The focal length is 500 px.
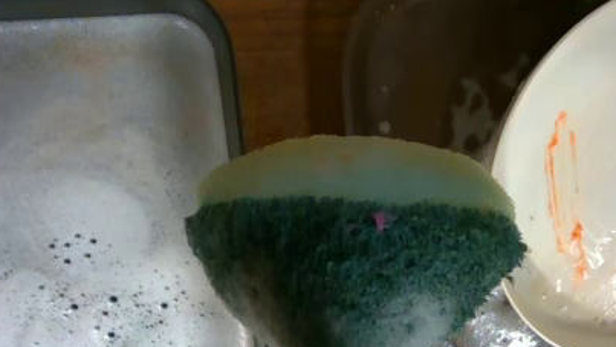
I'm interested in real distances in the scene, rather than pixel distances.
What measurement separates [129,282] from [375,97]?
13.4 cm

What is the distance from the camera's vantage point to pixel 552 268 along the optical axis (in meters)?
0.242

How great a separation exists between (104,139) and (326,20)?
0.103 metres

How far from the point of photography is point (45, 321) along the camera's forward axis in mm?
222

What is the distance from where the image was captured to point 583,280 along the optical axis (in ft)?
0.806

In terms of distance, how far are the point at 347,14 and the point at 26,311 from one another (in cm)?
18.5

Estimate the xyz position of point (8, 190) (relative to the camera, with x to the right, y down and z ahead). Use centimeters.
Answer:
(-11.9, 0.7, 21.1)

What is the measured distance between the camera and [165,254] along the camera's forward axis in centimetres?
22.2

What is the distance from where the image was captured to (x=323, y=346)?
0.227ft

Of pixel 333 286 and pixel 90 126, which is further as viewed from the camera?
pixel 90 126

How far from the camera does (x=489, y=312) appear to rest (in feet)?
0.798

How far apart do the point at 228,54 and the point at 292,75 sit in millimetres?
27

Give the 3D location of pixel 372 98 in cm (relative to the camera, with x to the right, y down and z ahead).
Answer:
(2.9, -3.3, 21.7)

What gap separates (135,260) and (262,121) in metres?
0.081

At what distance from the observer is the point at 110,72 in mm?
206

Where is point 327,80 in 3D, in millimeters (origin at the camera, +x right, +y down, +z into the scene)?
(9, -40, 217)

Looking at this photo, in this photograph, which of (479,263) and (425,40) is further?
(425,40)

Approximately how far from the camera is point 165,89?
0.209 metres

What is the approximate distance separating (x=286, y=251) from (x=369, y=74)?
0.518 ft

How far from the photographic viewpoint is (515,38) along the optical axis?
0.218 metres

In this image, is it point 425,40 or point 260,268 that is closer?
point 260,268
